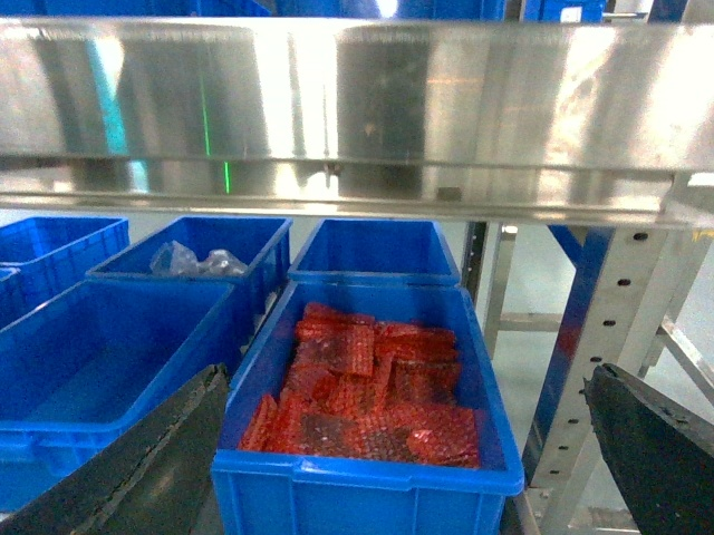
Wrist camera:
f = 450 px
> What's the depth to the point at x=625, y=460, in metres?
0.087 metres.
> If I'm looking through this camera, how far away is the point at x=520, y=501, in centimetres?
59.1 centimetres.
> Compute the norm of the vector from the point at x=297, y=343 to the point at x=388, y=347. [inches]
6.9 inches.
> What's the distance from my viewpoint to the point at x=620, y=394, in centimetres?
8.9 centimetres.
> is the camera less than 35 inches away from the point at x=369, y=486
Yep.
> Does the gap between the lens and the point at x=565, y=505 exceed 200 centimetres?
Nope.
